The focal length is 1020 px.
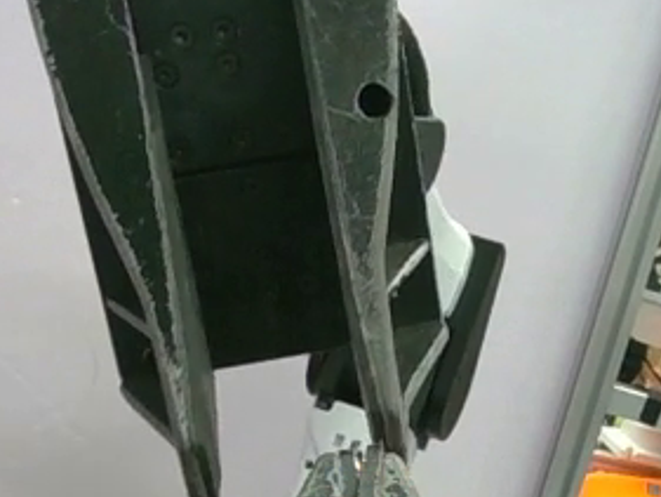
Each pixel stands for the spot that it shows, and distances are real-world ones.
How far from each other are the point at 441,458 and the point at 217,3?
668 millimetres

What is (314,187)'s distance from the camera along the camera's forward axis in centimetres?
25.5

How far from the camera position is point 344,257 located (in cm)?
20.9

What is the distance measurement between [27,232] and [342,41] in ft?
2.095

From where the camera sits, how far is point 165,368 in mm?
200

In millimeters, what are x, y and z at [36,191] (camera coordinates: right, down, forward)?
(-230, -43, 818)

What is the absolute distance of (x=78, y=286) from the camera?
827 millimetres

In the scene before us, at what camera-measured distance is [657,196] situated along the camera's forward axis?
32.45 inches

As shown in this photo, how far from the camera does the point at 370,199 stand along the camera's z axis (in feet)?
0.713

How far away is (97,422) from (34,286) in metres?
0.123

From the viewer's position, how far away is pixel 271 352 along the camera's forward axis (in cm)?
26.3

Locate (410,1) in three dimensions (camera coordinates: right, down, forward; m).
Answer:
(0.063, -0.191, 0.812)

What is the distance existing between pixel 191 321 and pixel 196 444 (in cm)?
3.5

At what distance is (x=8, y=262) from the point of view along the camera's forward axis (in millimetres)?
822

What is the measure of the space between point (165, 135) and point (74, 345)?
615mm

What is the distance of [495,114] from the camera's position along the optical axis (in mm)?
827

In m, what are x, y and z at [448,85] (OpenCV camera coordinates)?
(0.094, -0.127, 0.820)
